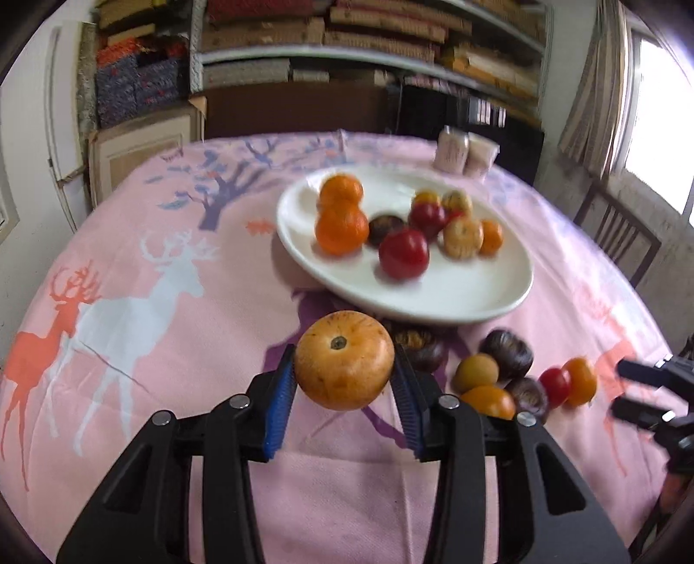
What's the depth of the point at (352, 80) in this frame?
=> About 38.8 in.
What's the depth of the point at (325, 305) in this frame?
=> About 7.6 in.
What's the depth of the point at (285, 151) in this frame?
=> About 18.2 in.
What's the depth of the point at (279, 355) in this frame?
=> About 6.4 in.
What's the depth of the point at (152, 248) in this frame?
=> About 8.6 in.
